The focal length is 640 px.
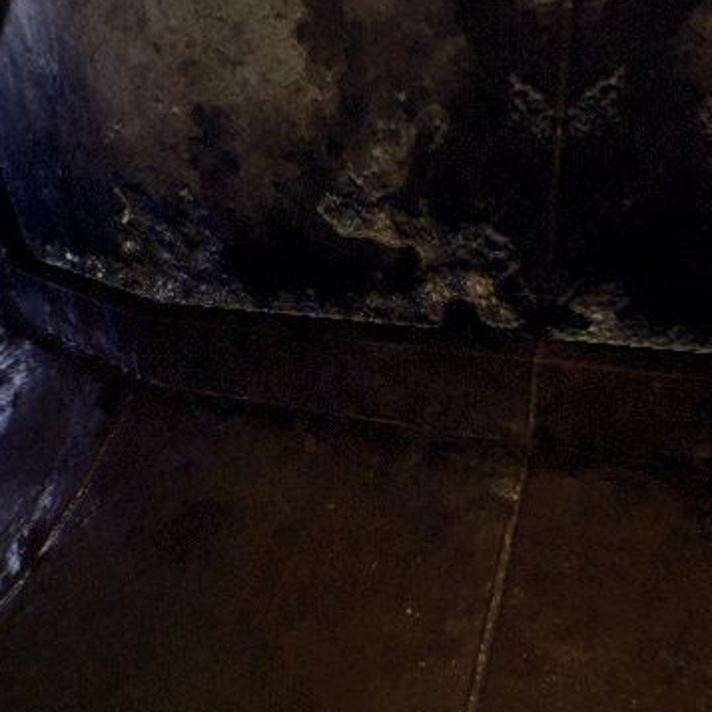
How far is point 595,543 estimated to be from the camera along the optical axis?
1366mm

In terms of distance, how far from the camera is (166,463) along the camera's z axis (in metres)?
1.78

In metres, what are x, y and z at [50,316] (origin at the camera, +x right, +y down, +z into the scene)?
(-1.18, -0.15, 2.42)

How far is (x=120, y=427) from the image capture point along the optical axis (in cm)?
189

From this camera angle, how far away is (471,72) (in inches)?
53.8

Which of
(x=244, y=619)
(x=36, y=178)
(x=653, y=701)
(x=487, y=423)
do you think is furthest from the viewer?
(x=36, y=178)

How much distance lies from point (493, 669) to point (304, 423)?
2.54 ft

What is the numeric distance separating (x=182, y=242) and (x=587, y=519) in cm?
131

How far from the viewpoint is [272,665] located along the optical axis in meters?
1.36

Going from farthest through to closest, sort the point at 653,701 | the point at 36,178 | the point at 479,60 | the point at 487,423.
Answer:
the point at 36,178
the point at 487,423
the point at 479,60
the point at 653,701

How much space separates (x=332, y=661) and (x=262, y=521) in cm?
40

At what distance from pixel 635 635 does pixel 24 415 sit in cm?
194

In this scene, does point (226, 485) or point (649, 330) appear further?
point (226, 485)

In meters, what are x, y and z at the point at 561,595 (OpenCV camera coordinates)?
(0.43, 0.50, 1.33)

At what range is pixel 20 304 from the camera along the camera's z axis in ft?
8.55

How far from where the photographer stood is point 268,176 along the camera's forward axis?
1.66 m

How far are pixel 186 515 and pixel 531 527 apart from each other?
88 cm

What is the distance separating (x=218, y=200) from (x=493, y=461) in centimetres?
100

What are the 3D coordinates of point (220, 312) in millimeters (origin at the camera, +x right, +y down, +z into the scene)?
(-408, -125, 1894)

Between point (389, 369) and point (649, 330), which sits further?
point (389, 369)

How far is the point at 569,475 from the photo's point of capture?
57.6 inches

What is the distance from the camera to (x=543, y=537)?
55.2 inches

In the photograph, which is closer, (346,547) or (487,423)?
(346,547)
